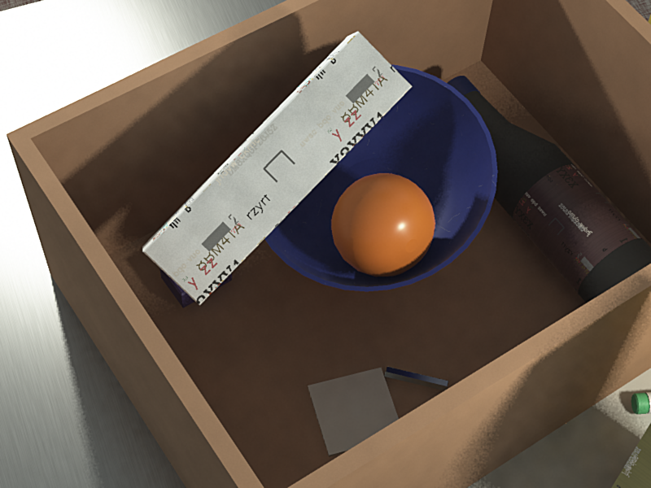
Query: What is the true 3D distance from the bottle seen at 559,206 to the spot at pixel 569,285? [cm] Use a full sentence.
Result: The actual distance between the bottle seen at 559,206 and the spot at pixel 569,285 is close to 6.7 centimetres.
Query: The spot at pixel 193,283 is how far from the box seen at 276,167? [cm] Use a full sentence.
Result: Between the box seen at 276,167 and the spot at pixel 193,283, the distance is 8.8 centimetres.
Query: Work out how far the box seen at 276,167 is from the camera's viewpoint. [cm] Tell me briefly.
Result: The depth of the box seen at 276,167 is 78.2 centimetres.
